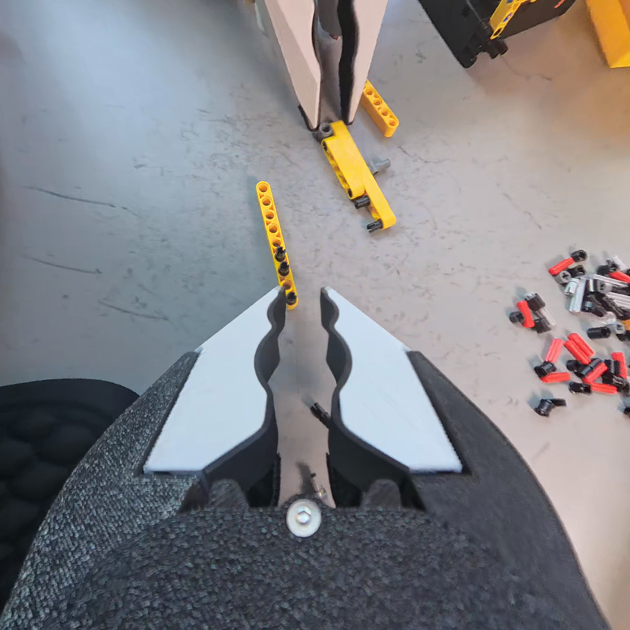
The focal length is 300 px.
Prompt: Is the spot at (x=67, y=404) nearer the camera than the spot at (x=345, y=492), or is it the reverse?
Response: spot at (x=67, y=404)

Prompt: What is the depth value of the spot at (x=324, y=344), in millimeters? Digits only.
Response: 166

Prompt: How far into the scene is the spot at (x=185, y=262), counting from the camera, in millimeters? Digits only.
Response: 162

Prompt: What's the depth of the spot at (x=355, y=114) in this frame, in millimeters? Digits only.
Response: 185

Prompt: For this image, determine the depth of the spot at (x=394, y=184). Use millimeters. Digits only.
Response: 190

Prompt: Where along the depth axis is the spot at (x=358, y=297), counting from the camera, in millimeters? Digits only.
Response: 174

